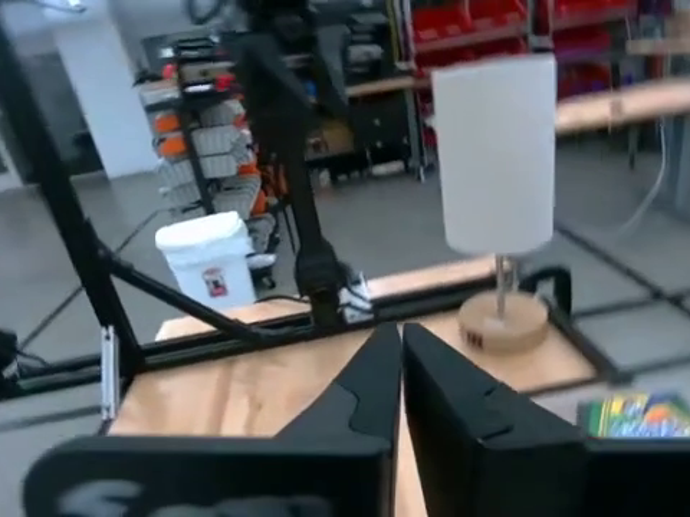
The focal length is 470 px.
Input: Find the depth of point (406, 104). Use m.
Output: 4.33
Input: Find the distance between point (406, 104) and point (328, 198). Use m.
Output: 1.15
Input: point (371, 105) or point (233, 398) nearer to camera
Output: point (233, 398)
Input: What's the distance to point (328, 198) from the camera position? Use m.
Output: 4.50
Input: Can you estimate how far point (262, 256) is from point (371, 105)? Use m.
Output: 2.19
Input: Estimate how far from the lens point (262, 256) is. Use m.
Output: 2.82
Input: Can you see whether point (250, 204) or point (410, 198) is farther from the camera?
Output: point (410, 198)
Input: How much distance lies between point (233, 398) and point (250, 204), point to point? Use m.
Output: 2.41
